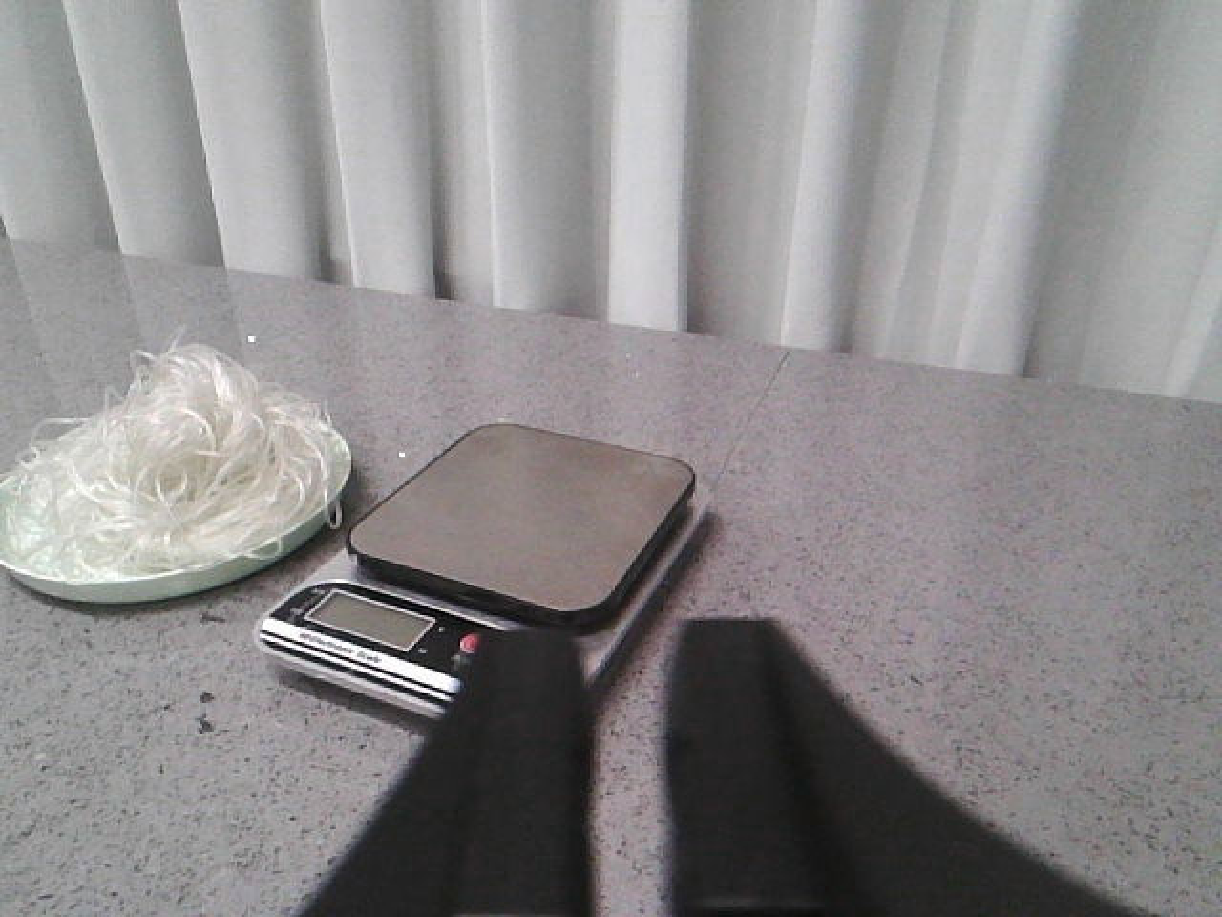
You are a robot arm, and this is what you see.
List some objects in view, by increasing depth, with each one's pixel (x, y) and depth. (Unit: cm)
- pale green plate: [167, 585]; 45.0 cm
- digital kitchen scale: [510, 526]; 45.3 cm
- white noodle bundle: [199, 465]; 46.7 cm
- white curtain: [997, 186]; 65.7 cm

